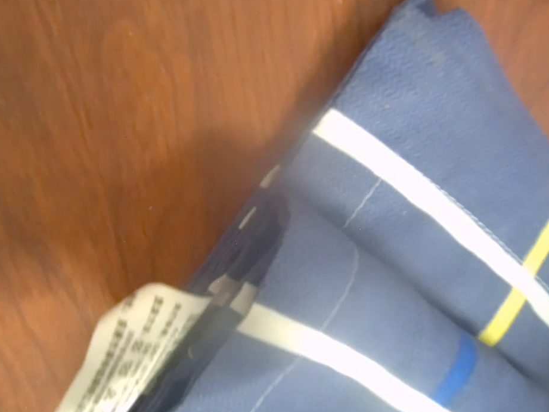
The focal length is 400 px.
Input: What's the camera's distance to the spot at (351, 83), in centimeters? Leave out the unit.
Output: 12.6
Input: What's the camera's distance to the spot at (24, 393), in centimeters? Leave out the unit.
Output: 12.3
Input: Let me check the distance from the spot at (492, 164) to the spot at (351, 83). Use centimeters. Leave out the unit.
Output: 6.1
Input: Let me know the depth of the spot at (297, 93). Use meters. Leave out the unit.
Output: 0.126
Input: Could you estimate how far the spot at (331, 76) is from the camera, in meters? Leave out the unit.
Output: 0.129
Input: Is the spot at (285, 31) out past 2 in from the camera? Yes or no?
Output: yes
